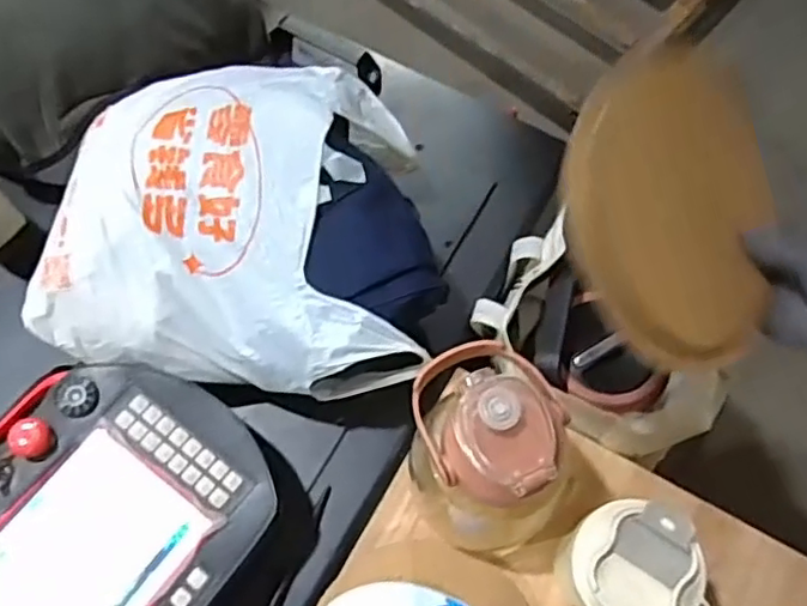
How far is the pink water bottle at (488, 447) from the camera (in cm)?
57.5
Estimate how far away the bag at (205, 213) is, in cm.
63.9
